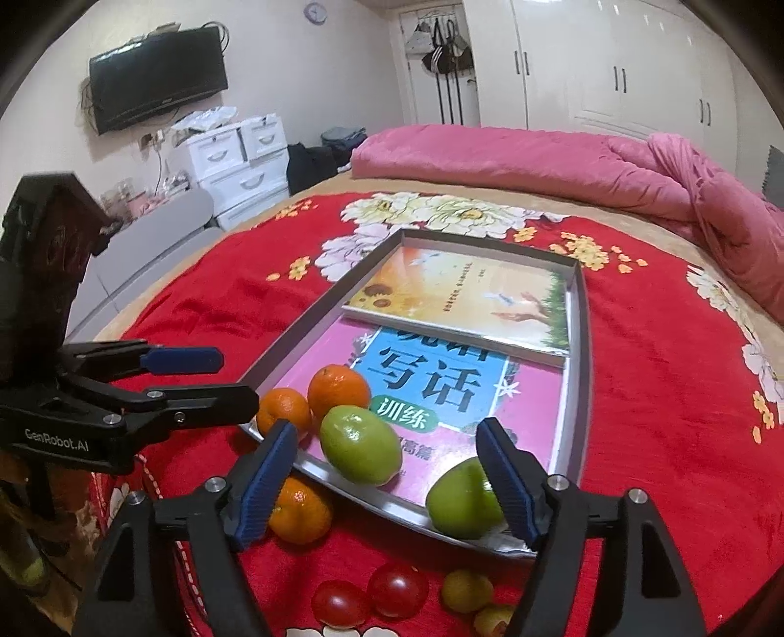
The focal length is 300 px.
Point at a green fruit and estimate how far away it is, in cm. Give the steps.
Pixel: (360, 445)
Edge pixels: (328, 412), (392, 477)
Span in pixels = sqrt((392 - 328)^2 + (477 - 412)^2) = 91 px
True span: about 4.9 cm
Depth = focal length * true span / span in pixels = 300 * 4.9 / 91 = 16.2 cm
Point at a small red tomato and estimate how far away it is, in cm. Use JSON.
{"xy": [398, 589], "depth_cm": 10.9}
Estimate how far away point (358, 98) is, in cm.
204.3
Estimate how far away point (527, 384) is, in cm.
20.5
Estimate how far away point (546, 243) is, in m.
0.347
